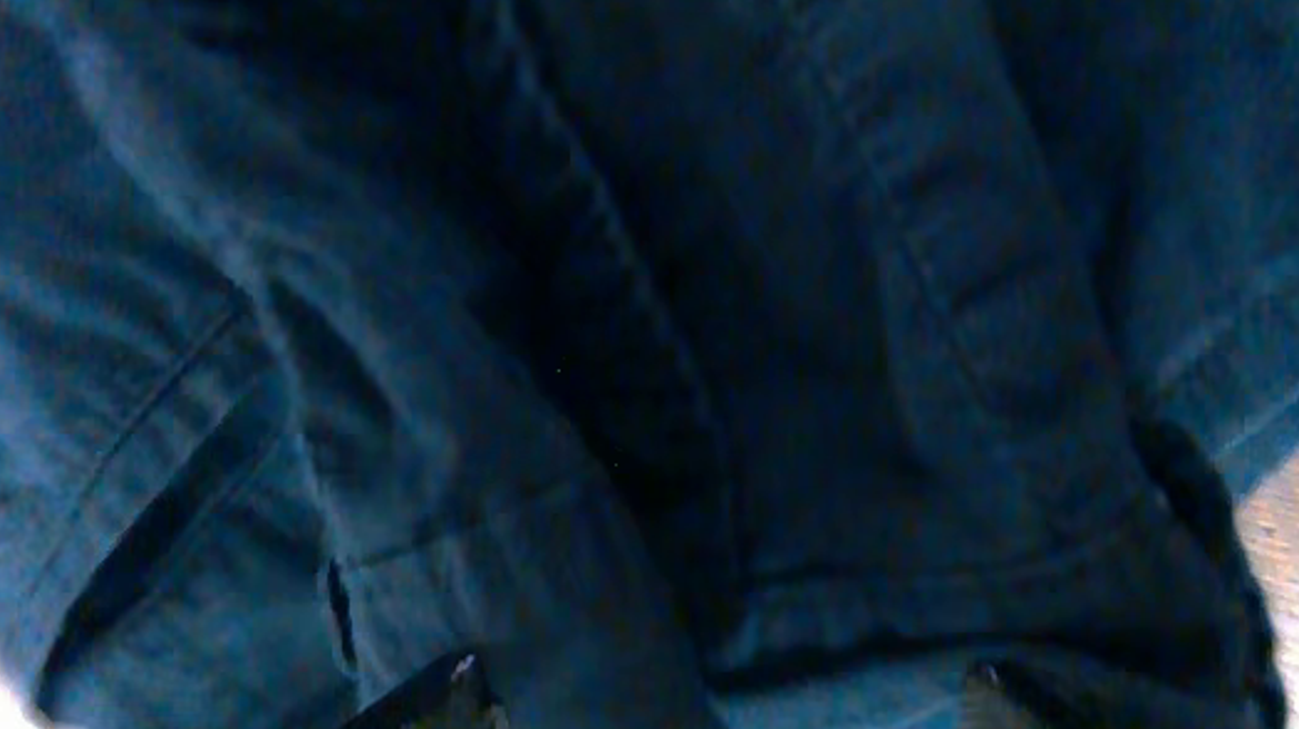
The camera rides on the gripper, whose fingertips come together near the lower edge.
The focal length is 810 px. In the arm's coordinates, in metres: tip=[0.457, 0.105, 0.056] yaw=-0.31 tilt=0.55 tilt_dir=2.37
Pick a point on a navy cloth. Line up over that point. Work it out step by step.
Navy cloth: at (571, 316)
Spot straight below the gripper: (817, 601)
Error right in the picture: about -0.044 m
Error up in the picture: about 0.040 m
Picture right, in the arm's axes = (cos(yaw), sin(yaw)) = (cos(-0.31), sin(-0.31)) = (0.952, -0.305)
Picture up, in the arm's axes = (-sin(yaw), cos(yaw)) = (0.305, 0.952)
Move = error right * picture right + error up * picture up = -0.044 * (0.952, -0.305) + 0.040 * (0.305, 0.952) = (-0.030, 0.051) m
Target = tip + move = (0.457, 0.105) + (-0.030, 0.051) = (0.427, 0.156) m
Length of the move = sqrt((-0.030)^2 + 0.051^2) = 0.059 m
Lined up already (within 0.02 m)? 0.059 >= 0.02, so no
